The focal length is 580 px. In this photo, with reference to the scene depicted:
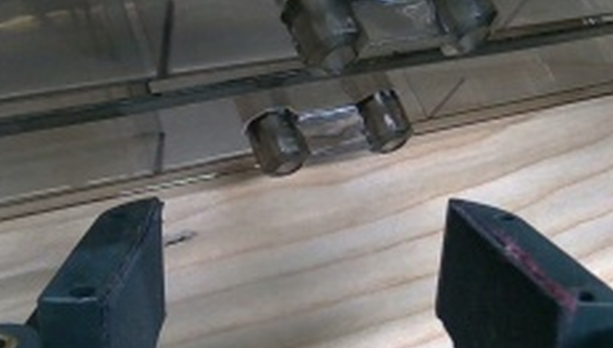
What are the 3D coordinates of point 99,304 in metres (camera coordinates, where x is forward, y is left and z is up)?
(0.066, 0.025, -0.016)

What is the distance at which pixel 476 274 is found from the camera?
3.74 inches

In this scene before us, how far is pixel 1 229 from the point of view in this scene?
115mm

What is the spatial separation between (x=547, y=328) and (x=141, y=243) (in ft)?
0.185

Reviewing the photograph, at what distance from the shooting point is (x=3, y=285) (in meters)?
0.109

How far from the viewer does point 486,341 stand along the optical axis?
0.302 feet

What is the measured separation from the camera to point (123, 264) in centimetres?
7.5

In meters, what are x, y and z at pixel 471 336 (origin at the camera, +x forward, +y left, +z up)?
(0.097, -0.027, -0.027)

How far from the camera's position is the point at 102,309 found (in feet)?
0.217

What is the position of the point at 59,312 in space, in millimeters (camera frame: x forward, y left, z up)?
(65, 29, -16)

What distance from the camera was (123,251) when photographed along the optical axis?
7.9 centimetres

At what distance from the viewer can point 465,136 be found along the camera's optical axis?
20.8 cm

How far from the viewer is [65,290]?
68mm
